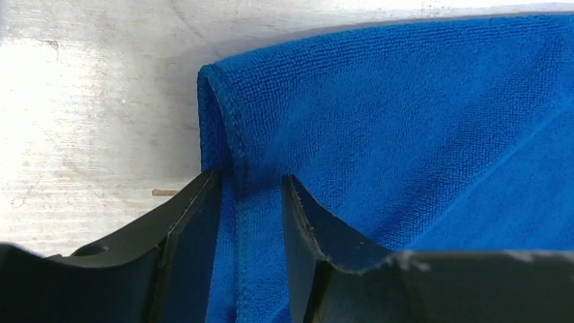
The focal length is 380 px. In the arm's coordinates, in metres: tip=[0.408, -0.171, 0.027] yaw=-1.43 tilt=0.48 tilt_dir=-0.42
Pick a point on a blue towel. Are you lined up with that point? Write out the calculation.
Blue towel: at (429, 131)
Spot straight below the gripper: (250, 181)
Offset right in the picture ≈ 0.082 m
Offset up in the picture ≈ 0.010 m
Picture right, in the arm's axes = (cos(yaw), sin(yaw)) = (cos(-1.43), sin(-1.43)) = (0.140, -0.990)
Picture up, in the arm's axes = (-sin(yaw), cos(yaw)) = (0.990, 0.140)
Move = offset right * picture right + offset up * picture up = 0.082 * (0.140, -0.990) + 0.010 * (0.990, 0.140) = (0.021, -0.080) m
New position = tip + move = (0.408, -0.171) + (0.021, -0.080) = (0.429, -0.251) m
Distance to move = sqrt(0.021^2 + (-0.080)^2) = 0.083 m
Lined up (within 0.02 m)? 0.083 >= 0.02, so no
